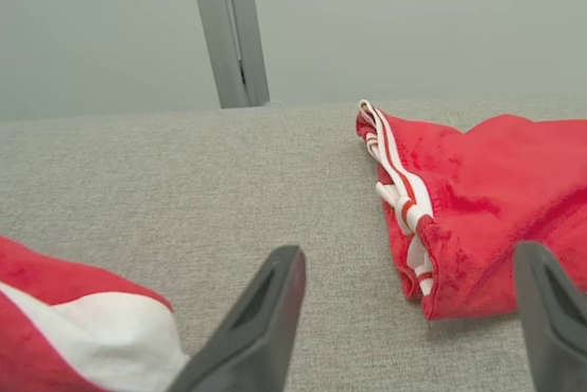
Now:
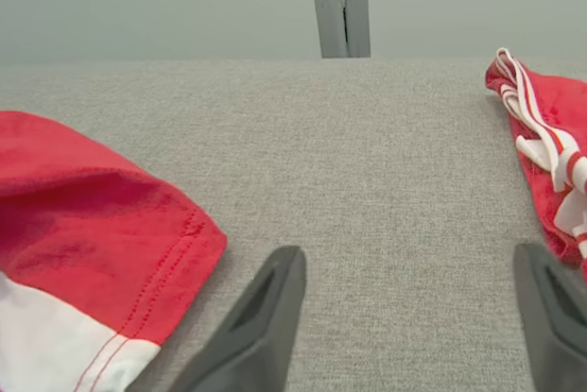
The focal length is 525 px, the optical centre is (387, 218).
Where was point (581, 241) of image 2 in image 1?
[421, 280]
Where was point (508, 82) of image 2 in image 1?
[372, 130]
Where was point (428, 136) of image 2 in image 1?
[299, 185]
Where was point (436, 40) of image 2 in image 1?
[333, 83]
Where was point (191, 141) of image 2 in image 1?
[60, 206]
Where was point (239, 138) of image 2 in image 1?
[110, 199]
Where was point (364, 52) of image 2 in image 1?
[263, 97]
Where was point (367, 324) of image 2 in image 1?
hidden
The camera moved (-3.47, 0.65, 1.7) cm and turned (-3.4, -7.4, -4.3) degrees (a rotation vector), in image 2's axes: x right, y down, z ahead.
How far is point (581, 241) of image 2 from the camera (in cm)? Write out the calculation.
Match in image 1: (421, 280)
Lens distortion: small
Without the rotation = (421, 280) rotated by (3.4, 7.4, 4.3) degrees = (486, 254)
Disparity in x = 486 - 581 = -95 px
Pixels from centre = 486 - 387 = 99 px
Depth = (focal length * move right - pixels from centre * move ahead) / disparity = (525 * (-3.47) - 99 * 1.7) / (-95) = (-1821.75 - 168.3) / (-95) = -1990.05 / (-95) = 20.9 cm
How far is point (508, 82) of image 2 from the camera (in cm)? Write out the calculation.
Match in image 1: (372, 130)
Lens distortion: small
Without the rotation = (372, 130) rotated by (3.4, 7.4, 4.3) degrees = (448, 99)
Disparity in x = 448 - 508 = -60 px
Pixels from centre = 448 - 387 = 61 px
Depth = (focal length * move right - pixels from centre * move ahead) / disparity = (525 * (-3.47) - 61 * 1.7) / (-60) = (-1821.75 - 103.7) / (-60) = -1925.45 / (-60) = 32.1 cm
